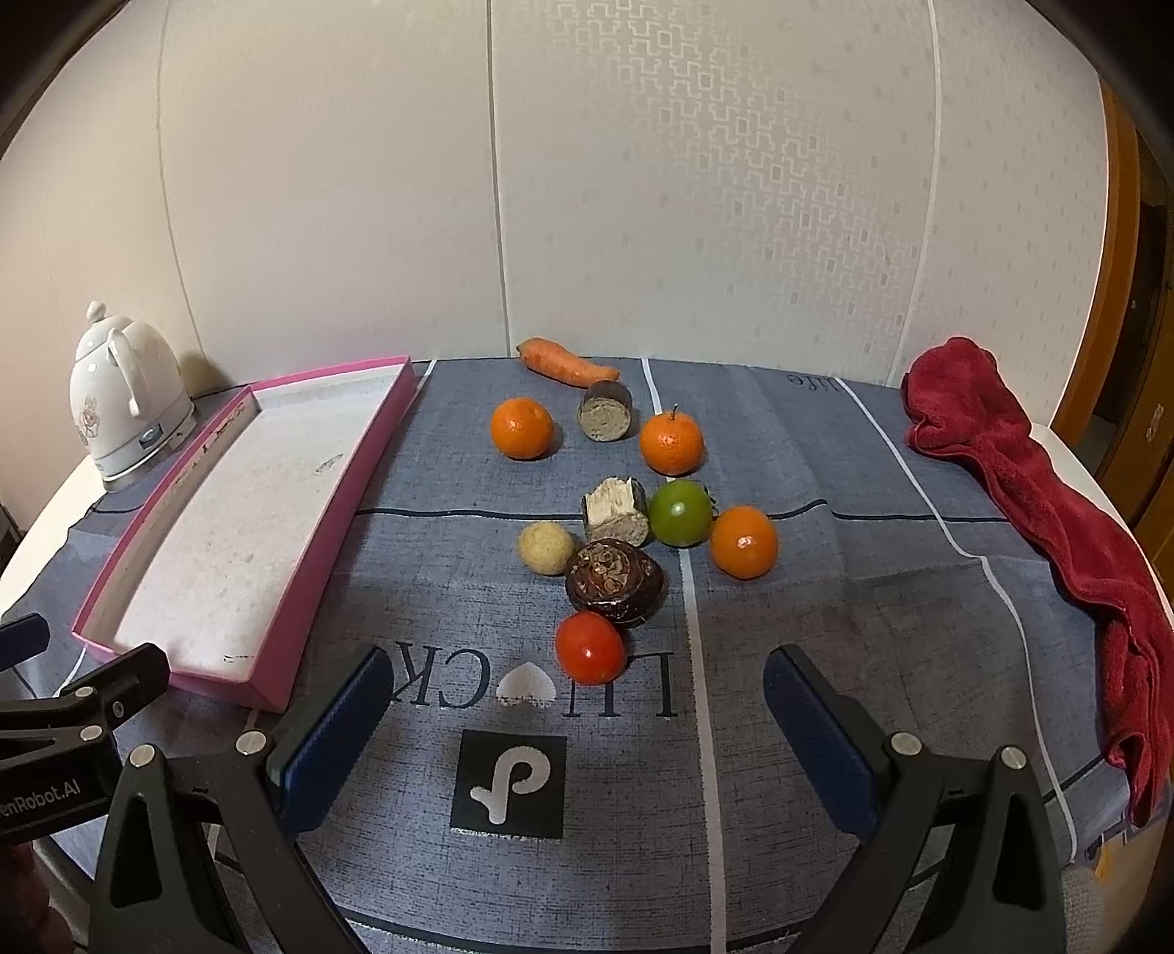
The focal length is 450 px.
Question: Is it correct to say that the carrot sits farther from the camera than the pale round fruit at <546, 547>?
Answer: yes

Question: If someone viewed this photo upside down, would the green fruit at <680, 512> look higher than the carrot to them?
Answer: yes

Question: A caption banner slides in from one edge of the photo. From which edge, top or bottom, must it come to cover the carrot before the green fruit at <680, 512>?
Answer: top

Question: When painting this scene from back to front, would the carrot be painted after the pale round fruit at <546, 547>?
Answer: no

